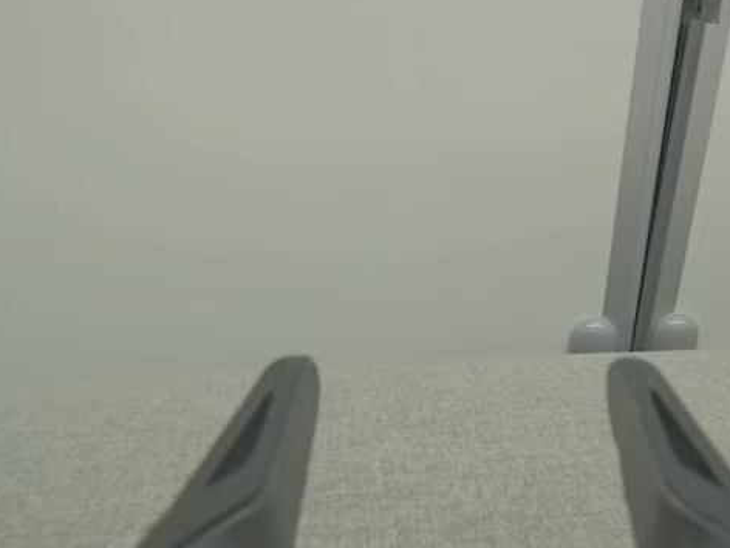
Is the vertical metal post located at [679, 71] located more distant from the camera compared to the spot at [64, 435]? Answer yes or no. yes
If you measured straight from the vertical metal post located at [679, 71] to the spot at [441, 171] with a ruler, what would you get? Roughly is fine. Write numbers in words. nineteen centimetres
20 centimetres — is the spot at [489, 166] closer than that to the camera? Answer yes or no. no
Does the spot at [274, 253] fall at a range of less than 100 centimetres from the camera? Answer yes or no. yes
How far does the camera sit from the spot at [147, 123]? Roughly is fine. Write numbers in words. fifty-three centimetres
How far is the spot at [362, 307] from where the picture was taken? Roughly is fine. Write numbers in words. fifty-eight centimetres
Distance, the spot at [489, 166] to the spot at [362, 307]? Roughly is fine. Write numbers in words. fourteen centimetres
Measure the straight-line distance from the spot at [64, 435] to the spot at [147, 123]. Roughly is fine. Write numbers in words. thirty-two centimetres
